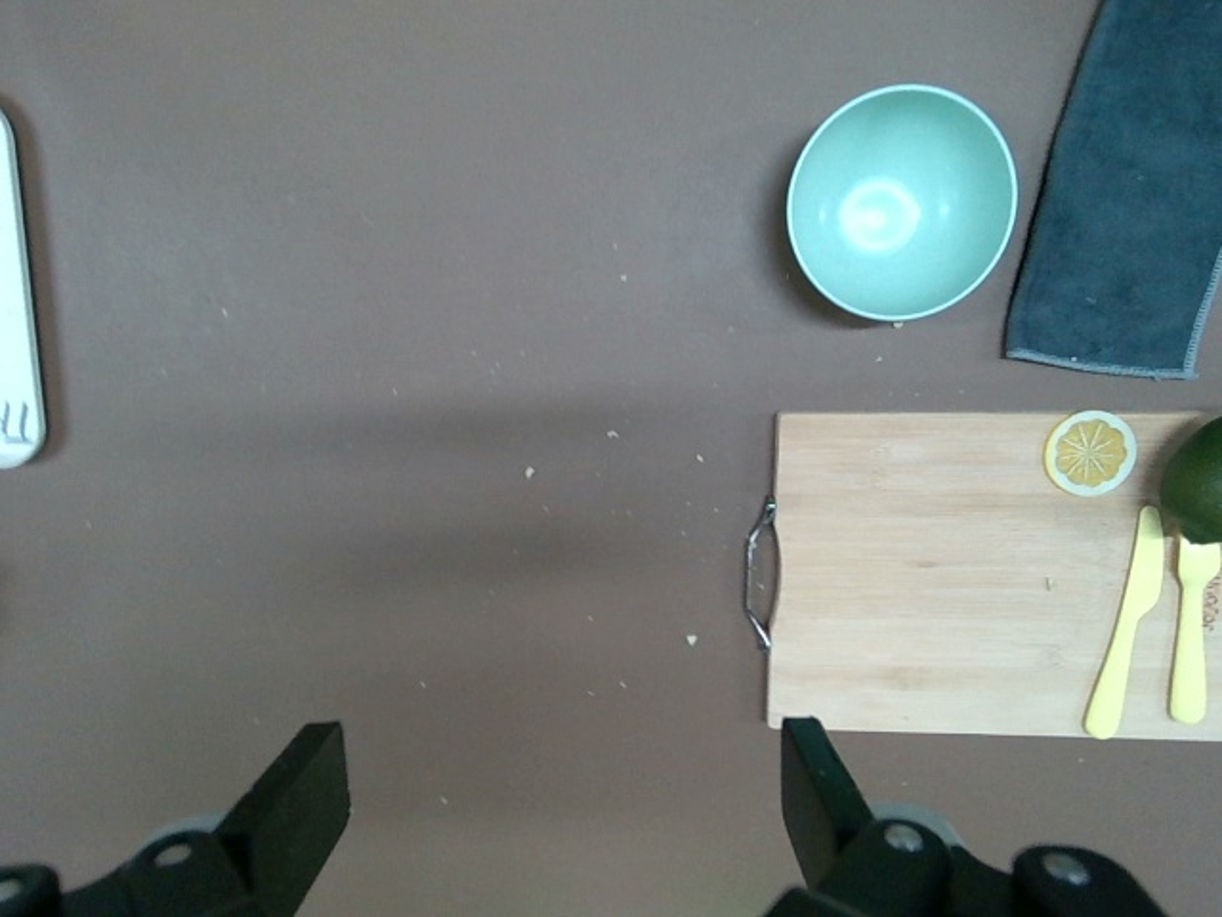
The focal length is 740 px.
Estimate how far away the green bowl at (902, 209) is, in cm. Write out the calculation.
True size ≈ 13.3 cm
Edge pixels: (823, 123), (980, 279)
Size in the image = √((980 − 823)² + (279 − 123)²) = 221 px
Distance from the camera = focal length × true size / size in the image = 740 × 13.3 / 221 = 44.5 cm
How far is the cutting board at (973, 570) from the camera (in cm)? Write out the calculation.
True size ≈ 23.9 cm
Edge pixels: (778, 566), (1126, 574)
Size in the image = √((1126 − 778)² + (574 − 566)²) = 348 px
Distance from the camera = focal length × true size / size in the image = 740 × 23.9 / 348 = 50.8 cm
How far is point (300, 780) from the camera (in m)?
0.127
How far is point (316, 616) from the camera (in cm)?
56.5
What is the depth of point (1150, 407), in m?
0.493
